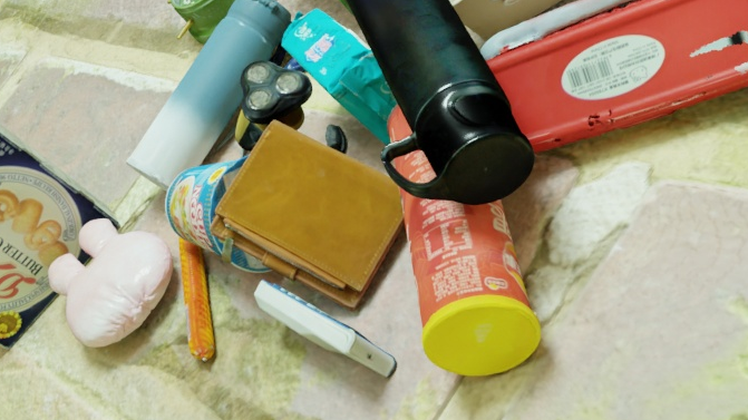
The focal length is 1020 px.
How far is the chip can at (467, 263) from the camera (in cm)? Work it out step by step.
Opposite edges: (421, 150), (457, 375)
True size parallel to the image plane ≈ 15.6 cm
Apparent size = √((457 − 421)² + (375 − 150)²) = 228 px
Depth = focal length × true size ÷ apparent size = 1020 × 15.6 ÷ 228 = 69.8 cm
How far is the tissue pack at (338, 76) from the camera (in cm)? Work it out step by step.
Opposite edges: (283, 34), (391, 141)
True size parallel to the image plane ≈ 12.8 cm
Apparent size = √((391 − 283)² + (141 − 34)²) = 152 px
Depth = focal length × true size ÷ apparent size = 1020 × 12.8 ÷ 152 = 85.9 cm
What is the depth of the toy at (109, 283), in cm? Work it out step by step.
Opposite edges: (159, 237), (75, 338)
True size parallel to the image plane ≈ 12.3 cm
Apparent size = √((159 − 75)² + (338 − 237)²) = 131 px
Depth = focal length × true size ÷ apparent size = 1020 × 12.3 ÷ 131 = 95.8 cm
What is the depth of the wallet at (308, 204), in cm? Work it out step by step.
Opposite edges: (233, 178), (388, 254)
True size parallel to the image plane ≈ 13.2 cm
Apparent size = √((388 − 233)² + (254 − 178)²) = 173 px
Depth = focal length × true size ÷ apparent size = 1020 × 13.2 ÷ 173 = 77.8 cm
